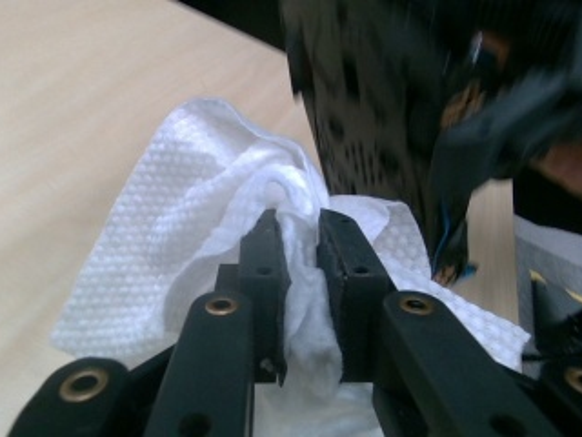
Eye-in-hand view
distance camera the surface at <344, 226>
Round it. Tell me briefly. -> It's 10 cm away.
Can you tell if the surface at <364, 257> is closer to the camera than the surface at <577, 68>? Yes or no? -> yes
Camera-to-surface at <231, 377> range? Round it. Tell me briefly. -> About 5 cm.
